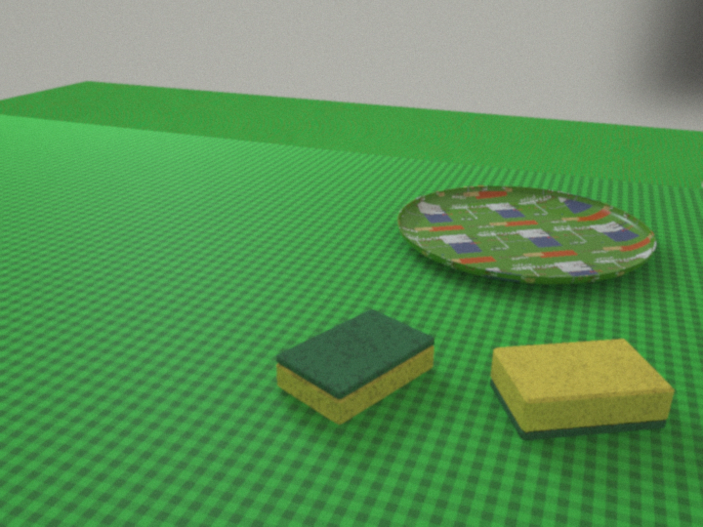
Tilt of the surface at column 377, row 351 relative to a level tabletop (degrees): 0 deg
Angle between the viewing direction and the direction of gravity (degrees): 66 deg
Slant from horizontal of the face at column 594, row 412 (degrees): 90 deg
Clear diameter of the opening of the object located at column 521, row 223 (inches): 10.2in
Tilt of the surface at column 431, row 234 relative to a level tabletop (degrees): 0 deg
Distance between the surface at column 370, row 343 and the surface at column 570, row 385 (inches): 5.3in
